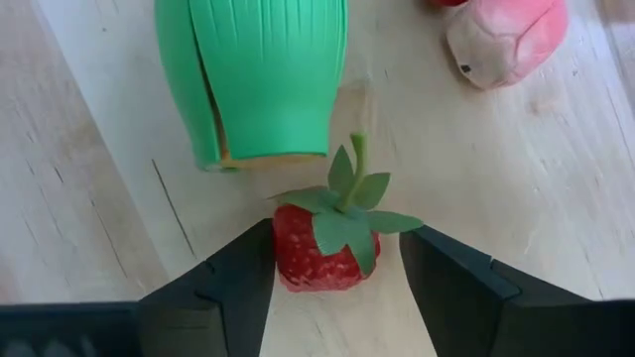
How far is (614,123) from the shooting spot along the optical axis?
11.7cm

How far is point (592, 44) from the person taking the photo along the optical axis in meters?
0.115

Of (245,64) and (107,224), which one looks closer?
(245,64)

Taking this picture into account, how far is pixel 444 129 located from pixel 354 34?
45 millimetres

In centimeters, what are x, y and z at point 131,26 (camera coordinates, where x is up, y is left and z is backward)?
(4.9, 6.0, -10.3)

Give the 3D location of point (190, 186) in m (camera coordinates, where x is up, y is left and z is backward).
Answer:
(-0.003, 0.042, -0.107)

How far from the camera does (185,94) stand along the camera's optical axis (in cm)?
7.2

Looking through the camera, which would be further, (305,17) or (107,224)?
(107,224)

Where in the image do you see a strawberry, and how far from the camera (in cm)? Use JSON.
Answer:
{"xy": [322, 247], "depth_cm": 8.9}

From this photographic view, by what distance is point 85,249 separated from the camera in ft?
0.347

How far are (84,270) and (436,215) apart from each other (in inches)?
4.75

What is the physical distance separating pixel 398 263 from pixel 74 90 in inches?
4.80

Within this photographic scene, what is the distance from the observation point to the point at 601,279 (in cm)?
12.0

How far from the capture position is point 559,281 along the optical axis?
0.390ft

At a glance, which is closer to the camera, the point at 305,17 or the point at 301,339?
the point at 305,17

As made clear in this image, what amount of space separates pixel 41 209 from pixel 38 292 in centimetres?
2.7

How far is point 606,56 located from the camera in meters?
0.115

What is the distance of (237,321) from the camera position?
0.066 meters
